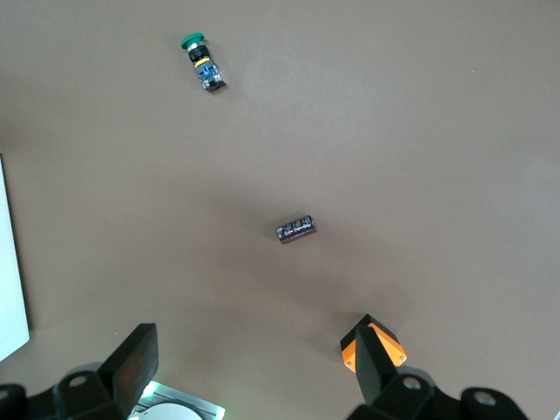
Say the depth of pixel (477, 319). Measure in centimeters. ~60.0 centimeters
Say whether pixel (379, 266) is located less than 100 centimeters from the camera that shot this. yes
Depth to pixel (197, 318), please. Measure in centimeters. ~62.5 centimeters
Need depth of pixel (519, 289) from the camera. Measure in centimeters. ~58.5 centimeters
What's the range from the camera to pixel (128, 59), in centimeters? ~53.4 centimeters
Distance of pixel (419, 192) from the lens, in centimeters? ~55.7 centimeters
